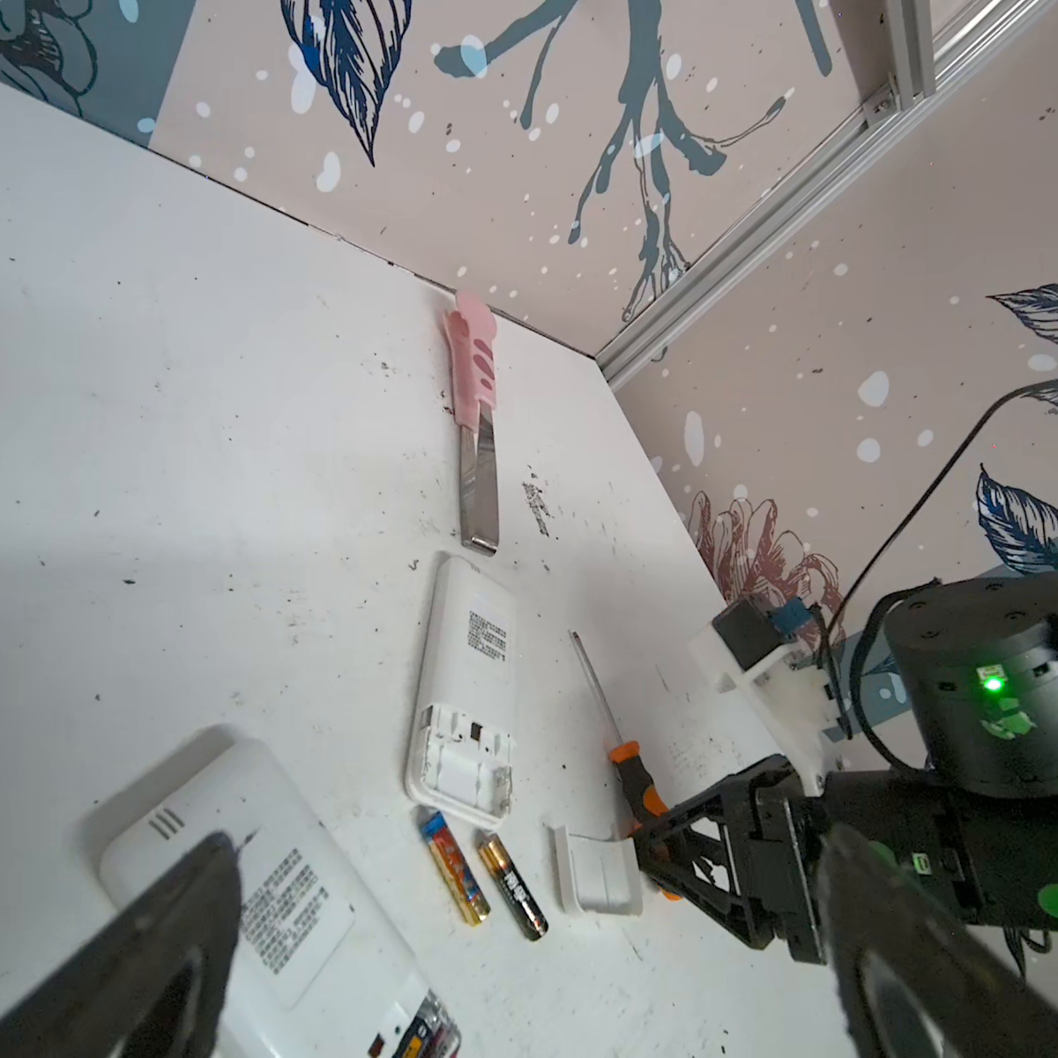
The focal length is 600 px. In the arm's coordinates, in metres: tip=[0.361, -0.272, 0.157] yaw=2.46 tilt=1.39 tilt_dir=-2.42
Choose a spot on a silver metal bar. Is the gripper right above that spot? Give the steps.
Silver metal bar: at (480, 501)
Where the gripper would land: (158, 1029)
Offset right in the image ≈ 0.079 m
Offset up in the image ≈ 0.258 m
Image right, in the arm's axes = (cos(yaw), sin(yaw)) = (cos(2.46), sin(2.46)) = (-0.777, 0.630)
Image up, in the arm's axes = (-sin(yaw), cos(yaw)) = (-0.630, -0.777)
Move = offset right · image right + offset up · image up = 0.079 · (-0.777, 0.630) + 0.258 · (-0.630, -0.777) = (-0.224, -0.151) m
Target = tip + move = (0.361, -0.272) + (-0.224, -0.151) = (0.137, -0.423) m
Distance to move = √((-0.224)² + (-0.151)²) = 0.270 m
Lined up (within 0.02 m)? 0.270 ≥ 0.02, so no
